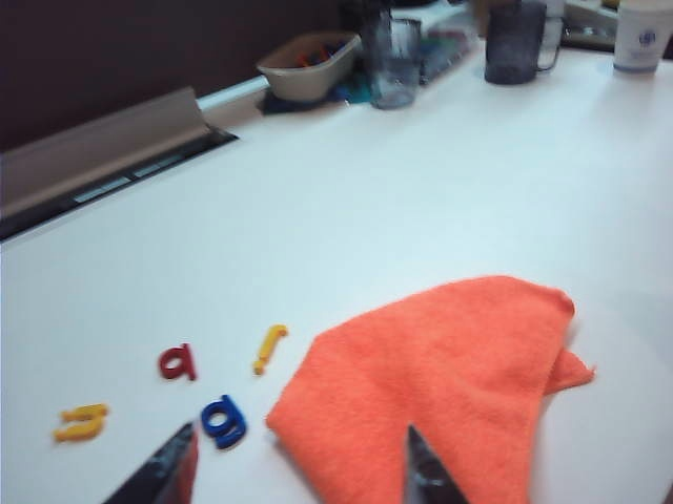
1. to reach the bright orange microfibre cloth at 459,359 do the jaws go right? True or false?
True.
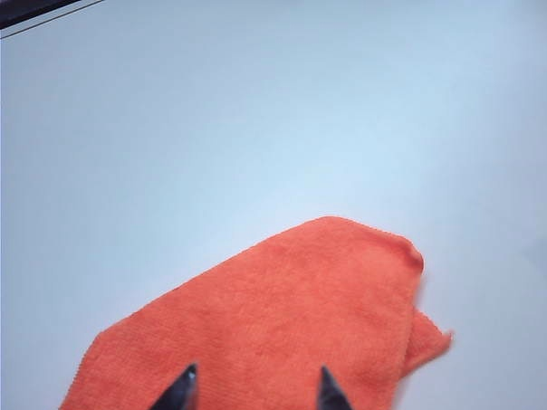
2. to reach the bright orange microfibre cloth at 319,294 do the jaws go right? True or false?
True.
